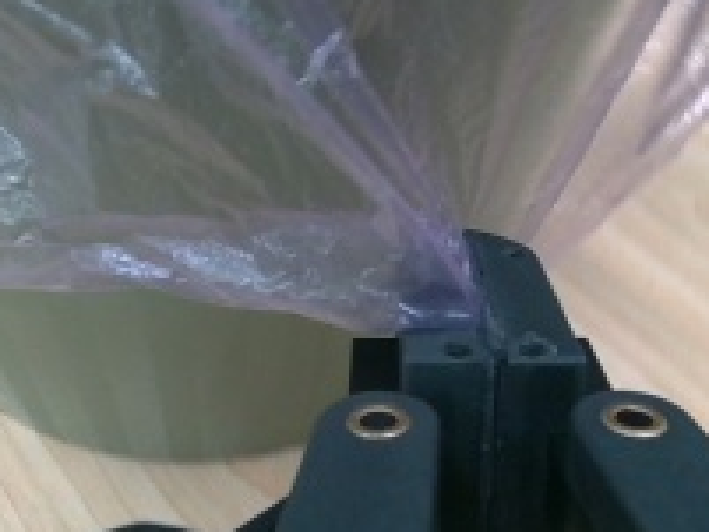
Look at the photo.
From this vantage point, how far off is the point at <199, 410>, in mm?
169
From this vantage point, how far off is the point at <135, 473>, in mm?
183
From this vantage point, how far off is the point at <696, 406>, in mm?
211
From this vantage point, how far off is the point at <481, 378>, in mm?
79
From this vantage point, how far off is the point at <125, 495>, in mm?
179
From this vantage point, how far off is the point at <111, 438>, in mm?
179
